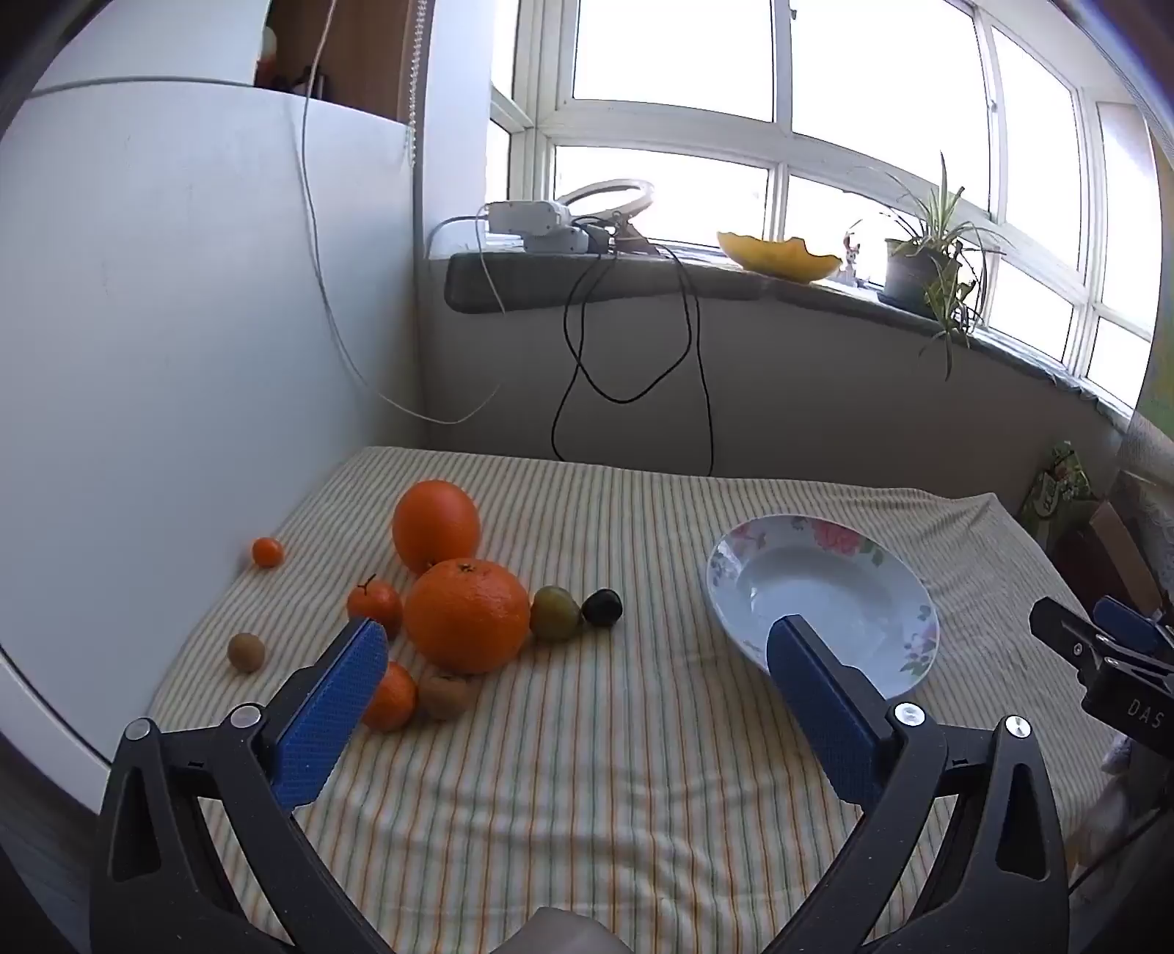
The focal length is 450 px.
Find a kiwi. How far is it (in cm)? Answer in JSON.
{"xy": [556, 617], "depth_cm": 26.8}
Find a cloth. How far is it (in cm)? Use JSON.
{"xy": [629, 776], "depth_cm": 19.2}
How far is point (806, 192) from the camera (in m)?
1.012
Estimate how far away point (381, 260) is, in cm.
45.8
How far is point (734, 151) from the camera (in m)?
0.955
